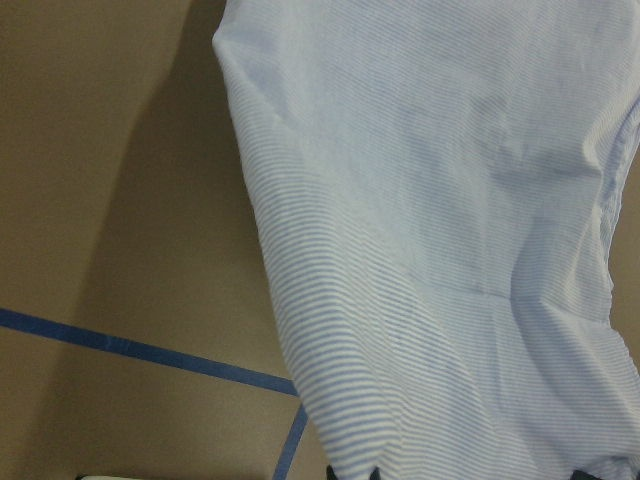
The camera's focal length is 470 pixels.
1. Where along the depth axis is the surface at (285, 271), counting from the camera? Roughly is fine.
18 cm.
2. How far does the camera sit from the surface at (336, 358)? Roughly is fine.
16 cm.
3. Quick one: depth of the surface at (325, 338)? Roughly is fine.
16 cm.
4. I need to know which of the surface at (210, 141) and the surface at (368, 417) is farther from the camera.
The surface at (210, 141).
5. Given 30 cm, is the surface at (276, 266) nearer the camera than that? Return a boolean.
True
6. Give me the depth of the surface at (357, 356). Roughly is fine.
16 cm.
